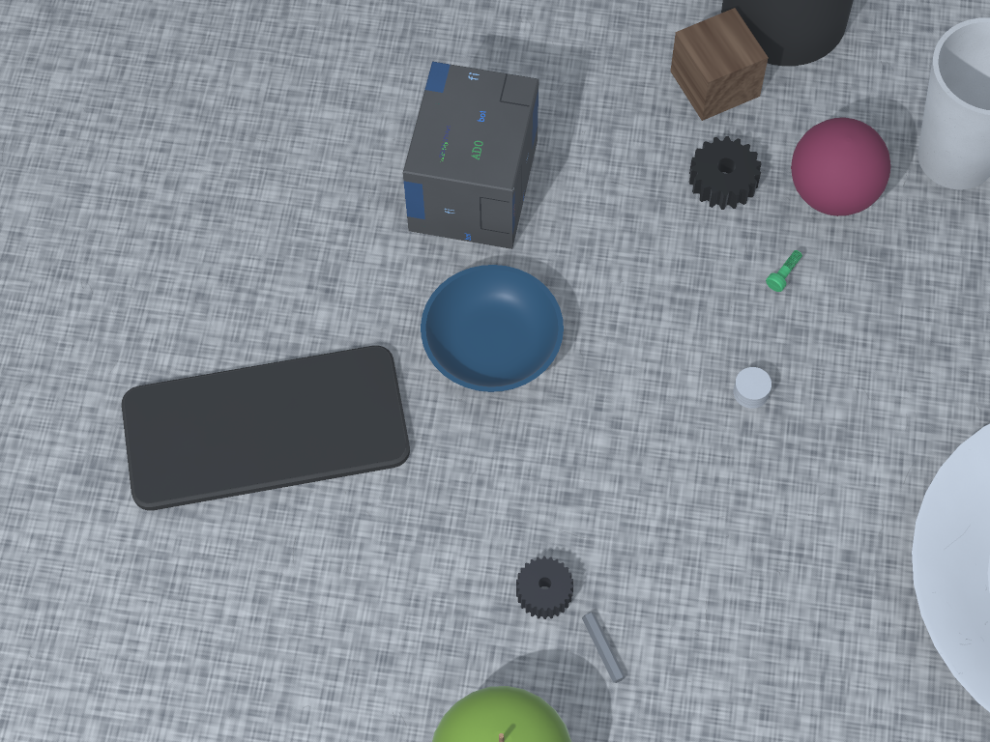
how far the gear at pixel (549, 579) from the ball at pixel (840, 166)
288 millimetres.
Tell me the distance from the viewpoint to the box at pixel (471, 155).
1045 millimetres.
Report the depth value at the spot at pixel (416, 146).
1048 millimetres.
Distance of the gear at pixel (549, 579) from the lens?
990 millimetres.
